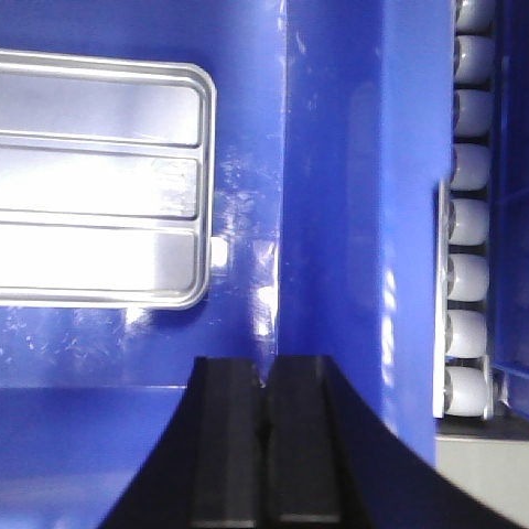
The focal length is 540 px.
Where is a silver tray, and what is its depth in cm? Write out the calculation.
Pixel: (60, 175)
Edges: (52, 304), (60, 55)
Size in the image = sqrt((60 - 52)**2 + (304 - 55)**2) = 249 px
True size ~ 14.8 cm
Depth = focal length * true size / size in the image = 540 * 14.8 / 249 = 32.1 cm
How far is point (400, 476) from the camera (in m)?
0.069
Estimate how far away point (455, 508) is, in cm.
6.2
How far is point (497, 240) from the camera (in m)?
0.343
